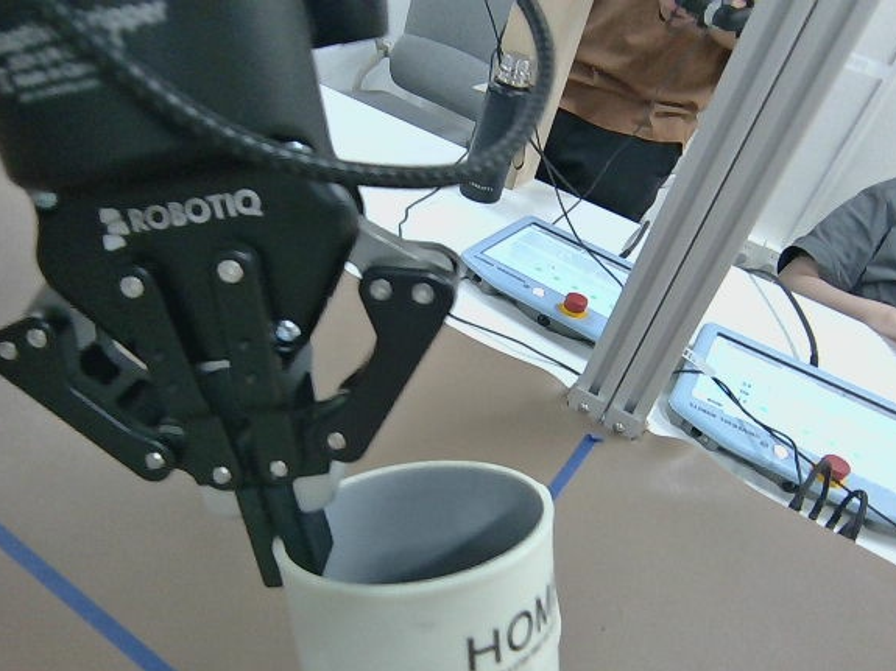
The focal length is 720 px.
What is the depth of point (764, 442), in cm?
77.2
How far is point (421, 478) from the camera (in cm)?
24.0
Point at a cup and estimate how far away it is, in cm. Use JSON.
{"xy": [427, 623], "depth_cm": 17.7}
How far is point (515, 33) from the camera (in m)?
1.12
